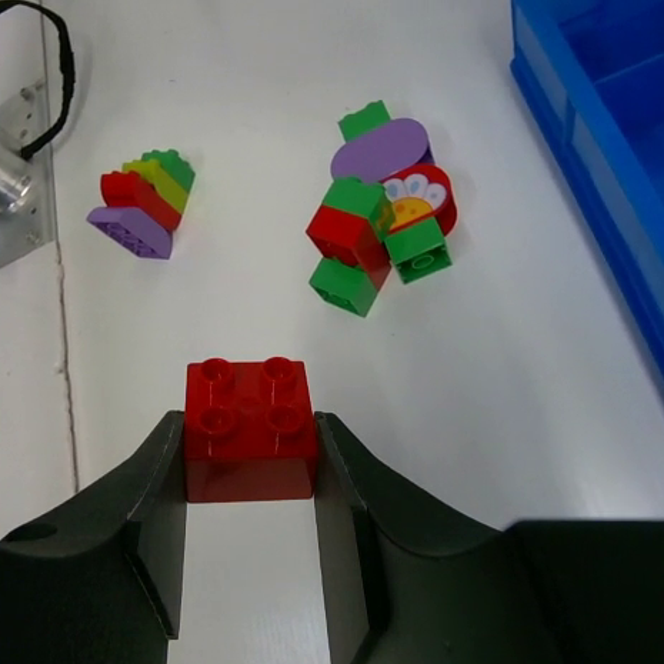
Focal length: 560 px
Q: Which horizontal direction does the purple curved plastic brick at (387, 150) take toward the red lego brick at (250, 426) in this image, right or left? Answer in JSON.
A: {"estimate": "left"}
Q: To get to the green studded square brick at (343, 286), what vertical direction in the photo does the purple curved plastic brick at (387, 150) need to move in? Answer in JSON.
A: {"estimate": "down"}
Q: What 3D move in camera directions (left/right, up/down, forward/back) takes the red lego brick at (250, 426) to the position of the green studded square brick at (343, 286)? (in mm) Positive means right and down and forward. Answer in JSON.
A: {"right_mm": 51, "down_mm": -55, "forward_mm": 202}
Q: Hey, can you tell me whether the purple curved plastic brick at (387, 150) is closer to the camera or farther from it than the red lego brick at (250, 426)? Answer in JSON.
A: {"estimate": "farther"}
